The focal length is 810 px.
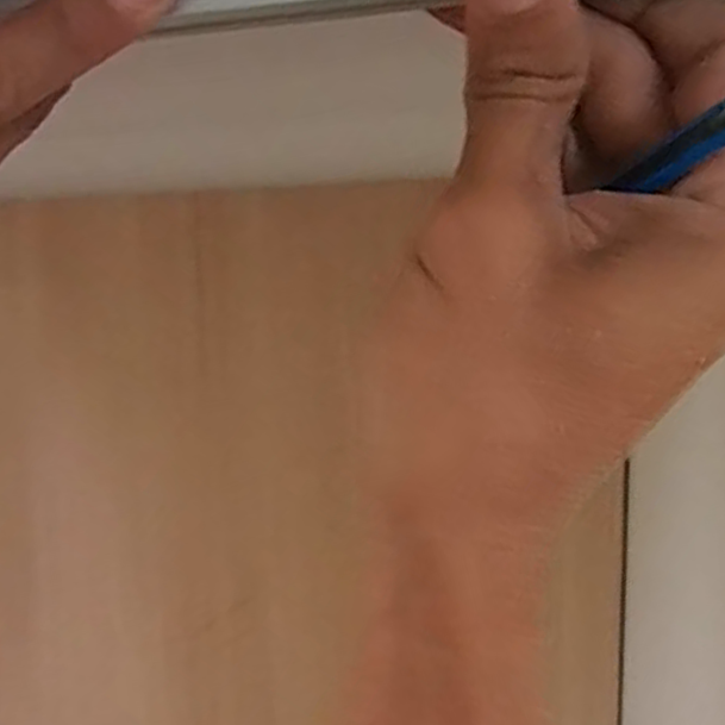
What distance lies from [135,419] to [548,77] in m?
0.494

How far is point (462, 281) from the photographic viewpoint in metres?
0.158

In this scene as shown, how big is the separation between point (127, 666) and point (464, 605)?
547mm

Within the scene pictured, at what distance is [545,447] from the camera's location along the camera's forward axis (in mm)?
158

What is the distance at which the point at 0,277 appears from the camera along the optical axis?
1.999ft

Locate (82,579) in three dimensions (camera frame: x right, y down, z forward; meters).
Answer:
(-0.220, 0.171, 0.623)

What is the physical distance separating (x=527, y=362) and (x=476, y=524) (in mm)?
34

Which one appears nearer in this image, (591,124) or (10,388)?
(591,124)

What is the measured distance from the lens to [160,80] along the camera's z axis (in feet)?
2.131

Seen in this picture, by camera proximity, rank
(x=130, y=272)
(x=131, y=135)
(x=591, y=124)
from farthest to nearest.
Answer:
(x=131, y=135) > (x=130, y=272) > (x=591, y=124)

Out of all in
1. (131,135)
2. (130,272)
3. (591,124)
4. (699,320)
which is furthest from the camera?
(131,135)

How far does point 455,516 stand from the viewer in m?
0.162

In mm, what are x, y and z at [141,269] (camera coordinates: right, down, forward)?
(-164, -69, 598)

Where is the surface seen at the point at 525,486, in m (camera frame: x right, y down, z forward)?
(0.032, 0.024, 0.160)

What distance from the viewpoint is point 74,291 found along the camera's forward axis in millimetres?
604

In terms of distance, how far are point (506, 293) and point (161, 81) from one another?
571 mm

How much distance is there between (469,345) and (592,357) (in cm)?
2.3

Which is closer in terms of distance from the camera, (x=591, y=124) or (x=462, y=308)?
(x=462, y=308)

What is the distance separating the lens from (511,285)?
15.5cm

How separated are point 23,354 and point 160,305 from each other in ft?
0.390

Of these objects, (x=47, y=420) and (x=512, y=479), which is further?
(x=47, y=420)

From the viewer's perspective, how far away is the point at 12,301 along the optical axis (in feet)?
2.005

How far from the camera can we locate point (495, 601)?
164mm
